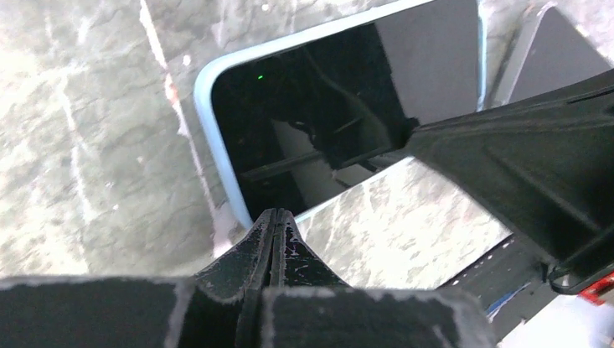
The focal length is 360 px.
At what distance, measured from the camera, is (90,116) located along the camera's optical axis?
0.379 feet

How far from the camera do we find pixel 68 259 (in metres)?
0.12

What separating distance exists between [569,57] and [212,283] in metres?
0.27

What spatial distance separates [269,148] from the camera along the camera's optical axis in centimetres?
14.2

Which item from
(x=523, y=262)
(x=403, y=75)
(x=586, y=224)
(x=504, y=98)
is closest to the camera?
(x=586, y=224)

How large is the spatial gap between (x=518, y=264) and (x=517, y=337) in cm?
10.5

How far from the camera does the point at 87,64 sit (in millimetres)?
111

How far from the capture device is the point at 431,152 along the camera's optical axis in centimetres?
16.9

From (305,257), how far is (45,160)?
0.296 ft

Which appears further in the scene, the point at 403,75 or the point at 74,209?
the point at 403,75

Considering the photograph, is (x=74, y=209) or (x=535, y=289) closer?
(x=74, y=209)

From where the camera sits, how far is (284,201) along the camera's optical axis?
0.506ft

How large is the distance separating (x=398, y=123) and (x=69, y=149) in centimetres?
13.8

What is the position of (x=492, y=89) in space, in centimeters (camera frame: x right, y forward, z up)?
(11.5, 22.8, 5.3)

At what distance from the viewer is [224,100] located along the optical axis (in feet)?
0.41

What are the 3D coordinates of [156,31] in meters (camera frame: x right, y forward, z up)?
(-0.051, 0.119, 0.048)

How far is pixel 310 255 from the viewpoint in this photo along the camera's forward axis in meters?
0.09

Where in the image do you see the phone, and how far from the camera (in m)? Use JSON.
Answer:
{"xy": [341, 105], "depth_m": 0.155}
